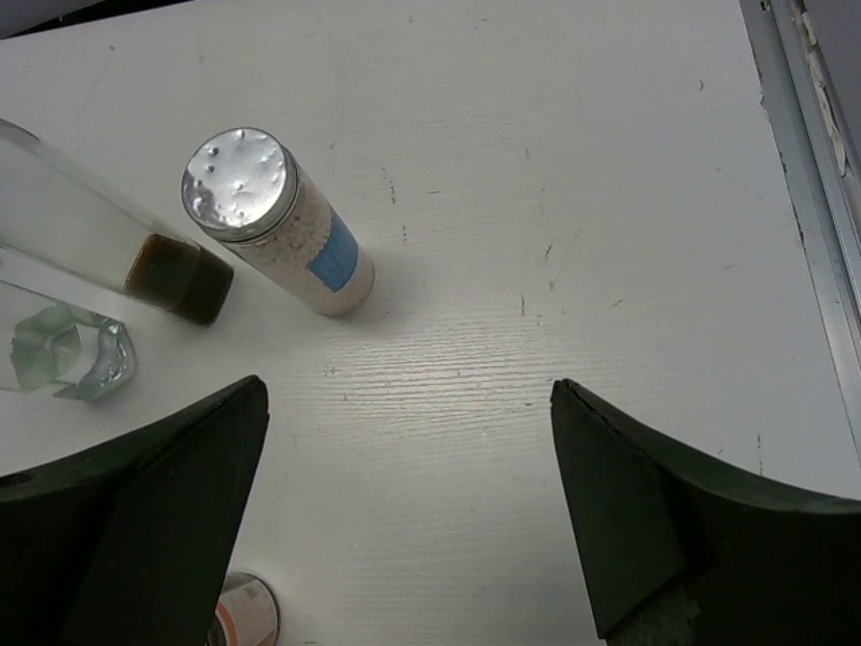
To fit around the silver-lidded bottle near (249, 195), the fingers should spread 5 cm.
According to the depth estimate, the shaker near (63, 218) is 27 cm from the camera.
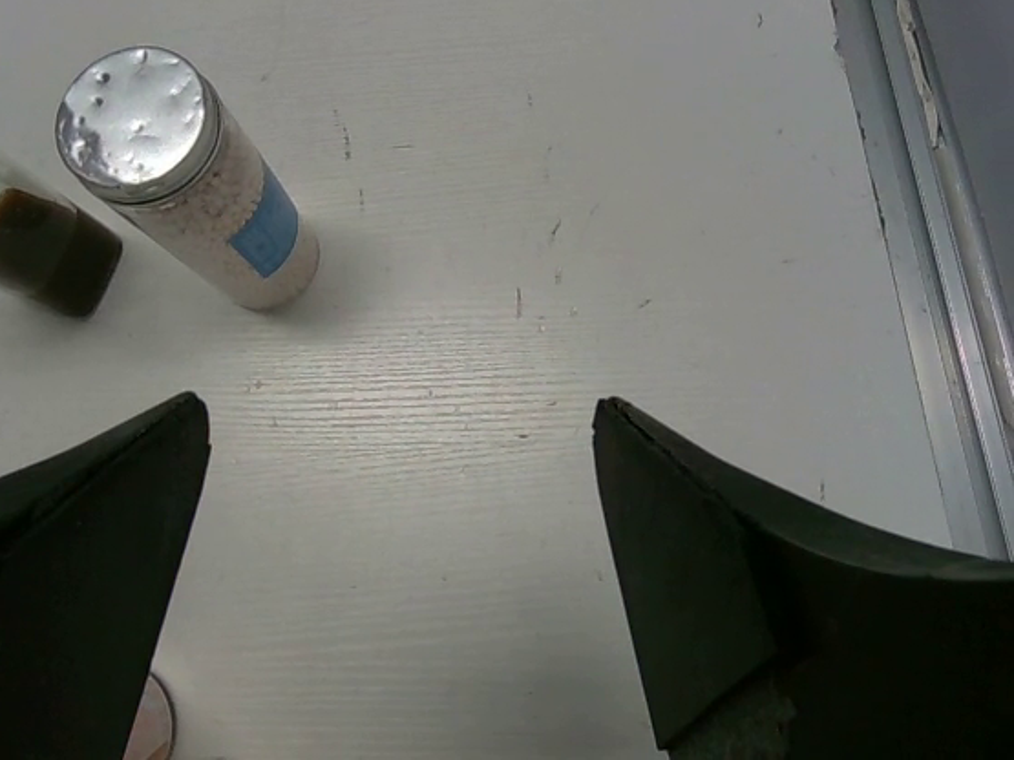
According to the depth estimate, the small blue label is 32 cm from the camera.
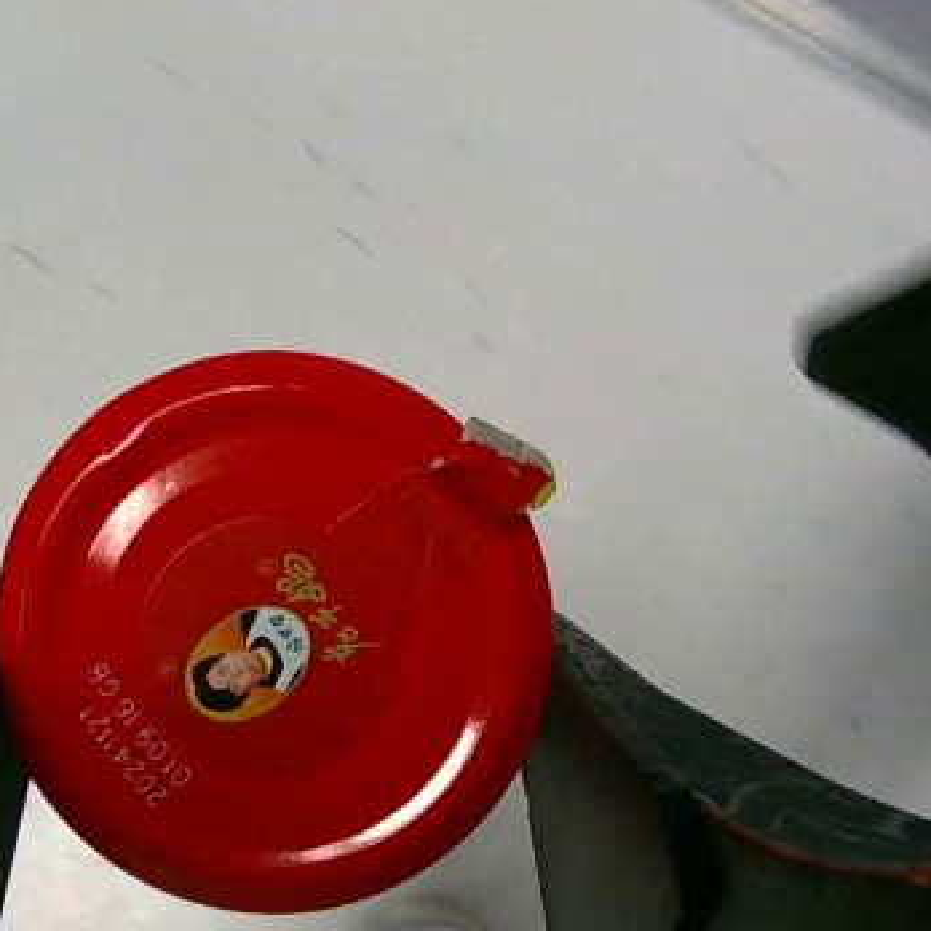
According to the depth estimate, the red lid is 12 cm from the camera.
